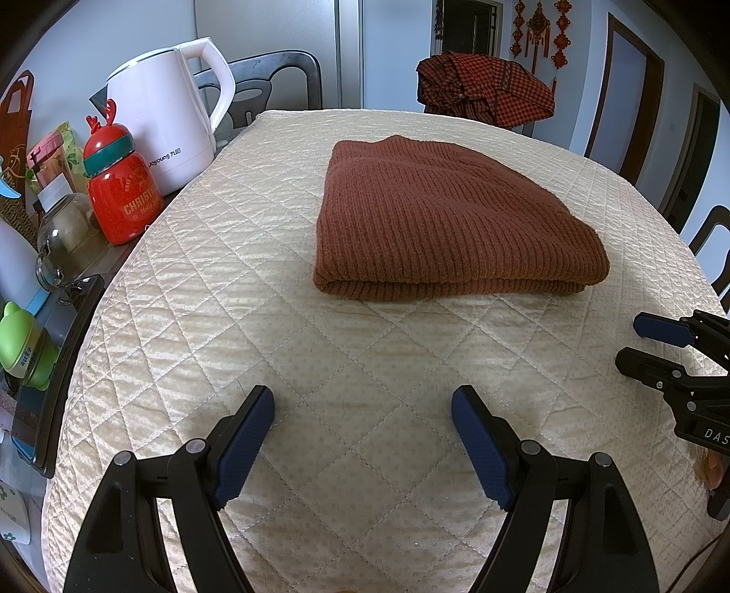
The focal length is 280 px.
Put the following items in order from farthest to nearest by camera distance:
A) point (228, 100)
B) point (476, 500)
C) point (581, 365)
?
1. point (228, 100)
2. point (581, 365)
3. point (476, 500)

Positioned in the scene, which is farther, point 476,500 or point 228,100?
point 228,100

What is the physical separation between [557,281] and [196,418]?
213 mm

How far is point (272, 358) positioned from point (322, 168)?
0.216 m

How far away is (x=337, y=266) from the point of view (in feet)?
0.432

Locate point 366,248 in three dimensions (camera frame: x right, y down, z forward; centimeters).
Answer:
(0.4, -3.0, 12.9)

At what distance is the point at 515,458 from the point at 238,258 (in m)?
0.183

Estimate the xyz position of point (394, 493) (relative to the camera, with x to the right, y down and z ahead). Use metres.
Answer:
(0.014, 0.068, 0.090)

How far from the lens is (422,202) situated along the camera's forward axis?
14.0cm

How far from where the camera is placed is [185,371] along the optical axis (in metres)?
0.122

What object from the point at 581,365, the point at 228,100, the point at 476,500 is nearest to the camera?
the point at 476,500

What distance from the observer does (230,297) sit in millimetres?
152

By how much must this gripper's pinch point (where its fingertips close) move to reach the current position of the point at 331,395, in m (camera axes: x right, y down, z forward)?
(-0.011, 0.000, -0.014)

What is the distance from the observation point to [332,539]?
0.259 ft

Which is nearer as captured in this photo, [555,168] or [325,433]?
[325,433]

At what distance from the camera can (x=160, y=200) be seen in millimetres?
228

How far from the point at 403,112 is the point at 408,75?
1320mm

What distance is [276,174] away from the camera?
10.04 inches

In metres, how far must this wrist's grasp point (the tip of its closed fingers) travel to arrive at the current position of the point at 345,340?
0.023

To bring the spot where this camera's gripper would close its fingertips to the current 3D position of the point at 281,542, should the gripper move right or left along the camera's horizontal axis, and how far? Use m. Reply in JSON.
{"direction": "left", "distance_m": 0.029}

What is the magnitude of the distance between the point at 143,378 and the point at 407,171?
20.6cm

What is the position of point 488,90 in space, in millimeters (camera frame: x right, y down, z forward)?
(402, -690, 596)

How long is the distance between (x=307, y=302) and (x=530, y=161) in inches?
15.62

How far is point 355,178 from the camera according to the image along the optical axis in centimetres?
16.3

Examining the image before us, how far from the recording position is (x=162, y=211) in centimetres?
23.4

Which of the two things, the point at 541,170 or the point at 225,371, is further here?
the point at 541,170

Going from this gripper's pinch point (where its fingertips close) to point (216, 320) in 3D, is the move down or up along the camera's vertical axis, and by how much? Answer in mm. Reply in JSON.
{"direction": "up", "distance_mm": 31}
